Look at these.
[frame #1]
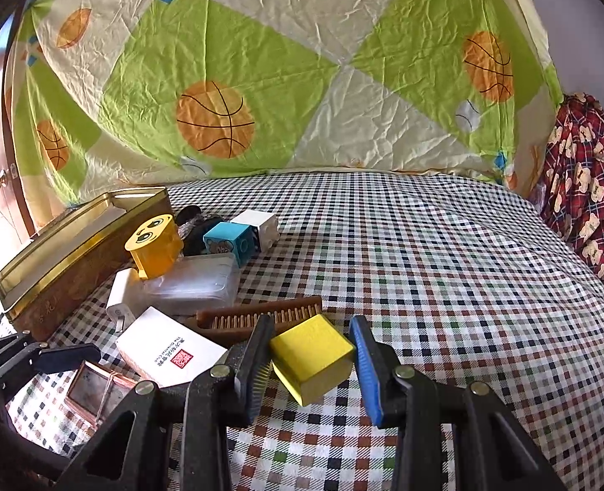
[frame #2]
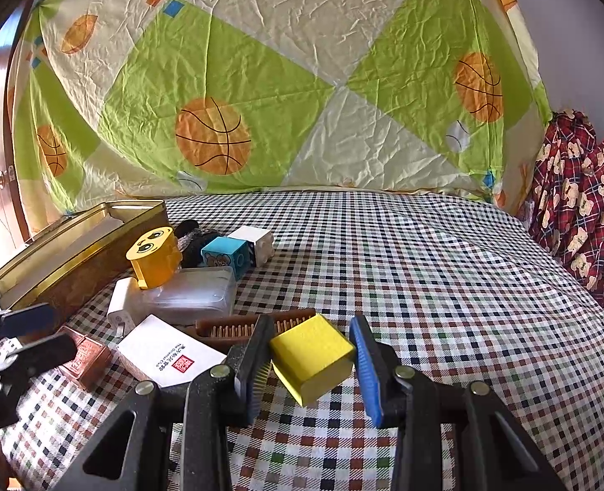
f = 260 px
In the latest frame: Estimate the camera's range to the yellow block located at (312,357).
That's 9.5 centimeters.

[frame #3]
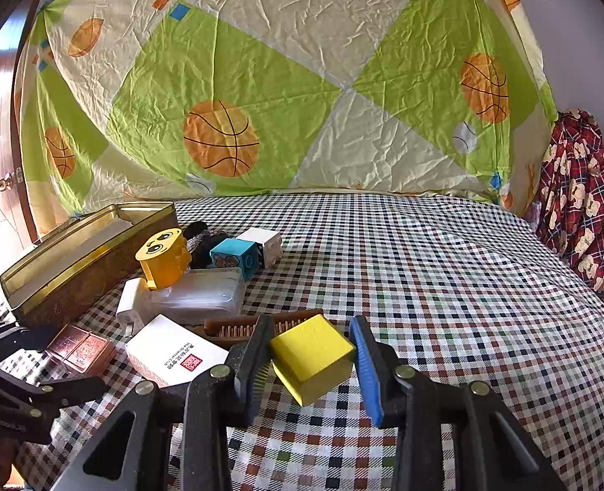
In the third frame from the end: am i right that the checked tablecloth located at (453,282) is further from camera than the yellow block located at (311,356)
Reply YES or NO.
YES.

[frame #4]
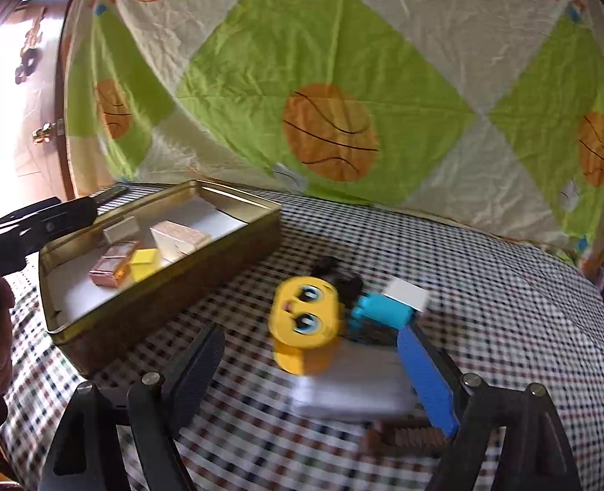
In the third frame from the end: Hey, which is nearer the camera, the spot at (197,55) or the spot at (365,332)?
It looks like the spot at (365,332) is nearer.

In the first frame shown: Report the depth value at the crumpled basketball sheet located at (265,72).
Around 37.0 centimeters.

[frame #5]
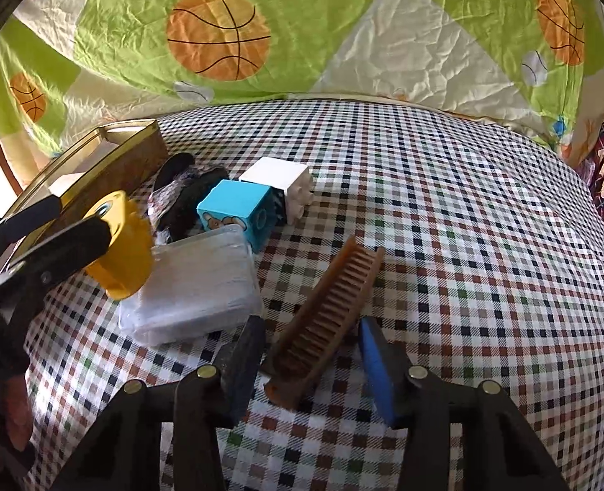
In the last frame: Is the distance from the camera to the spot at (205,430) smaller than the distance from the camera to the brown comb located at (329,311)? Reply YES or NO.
YES.

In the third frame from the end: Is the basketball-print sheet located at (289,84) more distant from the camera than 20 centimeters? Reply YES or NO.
YES.

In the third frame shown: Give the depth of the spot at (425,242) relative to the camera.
I'd estimate 31.1 centimeters.

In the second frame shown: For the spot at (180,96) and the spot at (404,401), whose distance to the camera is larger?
Probably the spot at (180,96).

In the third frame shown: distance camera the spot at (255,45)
Roughly 36.2 centimeters from the viewpoint.

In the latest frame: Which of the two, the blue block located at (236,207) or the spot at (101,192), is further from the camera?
The spot at (101,192), I'd say.

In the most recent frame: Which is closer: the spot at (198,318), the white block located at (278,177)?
Closer: the spot at (198,318)

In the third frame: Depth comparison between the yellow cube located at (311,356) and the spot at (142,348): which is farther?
I think the spot at (142,348).

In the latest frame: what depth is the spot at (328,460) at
Somewhere near 8.2 centimeters.

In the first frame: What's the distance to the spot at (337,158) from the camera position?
I'd say 45.8 centimeters.

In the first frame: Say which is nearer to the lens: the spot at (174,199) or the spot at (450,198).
The spot at (450,198) is closer to the camera.

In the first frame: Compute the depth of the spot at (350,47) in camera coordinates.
Looks like 34.1 centimeters.

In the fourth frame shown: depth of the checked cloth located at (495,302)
It's about 24.2 centimeters away.

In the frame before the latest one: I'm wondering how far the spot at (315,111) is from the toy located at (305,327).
About 33.6 centimeters apart.

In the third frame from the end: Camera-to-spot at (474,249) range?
28.6 centimeters.

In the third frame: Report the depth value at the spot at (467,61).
Looks like 33.9 centimeters.

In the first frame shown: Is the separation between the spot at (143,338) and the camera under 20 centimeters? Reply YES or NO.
YES.

